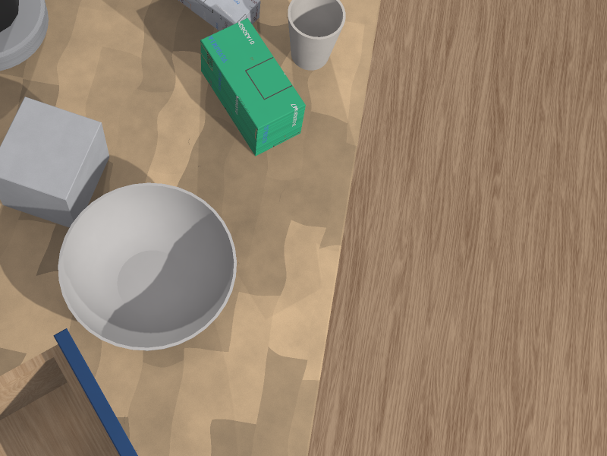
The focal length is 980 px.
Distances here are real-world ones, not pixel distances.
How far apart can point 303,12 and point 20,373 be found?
563mm

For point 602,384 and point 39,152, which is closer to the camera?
point 39,152

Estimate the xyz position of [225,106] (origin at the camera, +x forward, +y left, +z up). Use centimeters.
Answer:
(115.3, 9.1, 14.2)

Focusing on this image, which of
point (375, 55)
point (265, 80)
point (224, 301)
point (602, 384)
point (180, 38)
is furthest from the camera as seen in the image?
point (375, 55)

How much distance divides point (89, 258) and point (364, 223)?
0.797 metres

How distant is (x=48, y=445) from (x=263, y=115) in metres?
0.421

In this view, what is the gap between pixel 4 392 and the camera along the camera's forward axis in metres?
0.811

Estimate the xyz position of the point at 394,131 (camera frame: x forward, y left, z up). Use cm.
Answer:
(184.9, -17.0, 18.2)

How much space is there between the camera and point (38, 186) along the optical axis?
1.013m

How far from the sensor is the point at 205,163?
1133mm

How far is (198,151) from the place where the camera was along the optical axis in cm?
113.8

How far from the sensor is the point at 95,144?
1050 mm

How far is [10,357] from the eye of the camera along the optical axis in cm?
103.4

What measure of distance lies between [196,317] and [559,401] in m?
0.872

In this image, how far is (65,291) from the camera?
1.001 m

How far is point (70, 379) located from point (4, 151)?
0.325m

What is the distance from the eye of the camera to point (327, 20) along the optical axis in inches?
45.84

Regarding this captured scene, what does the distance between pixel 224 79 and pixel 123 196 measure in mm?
175

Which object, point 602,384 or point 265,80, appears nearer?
point 265,80

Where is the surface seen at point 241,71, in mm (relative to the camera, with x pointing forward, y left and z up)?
(1100, 69, 174)

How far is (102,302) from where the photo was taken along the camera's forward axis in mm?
1051

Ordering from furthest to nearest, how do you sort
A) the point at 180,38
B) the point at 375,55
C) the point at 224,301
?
the point at 375,55 → the point at 180,38 → the point at 224,301

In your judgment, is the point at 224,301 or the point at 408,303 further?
the point at 408,303
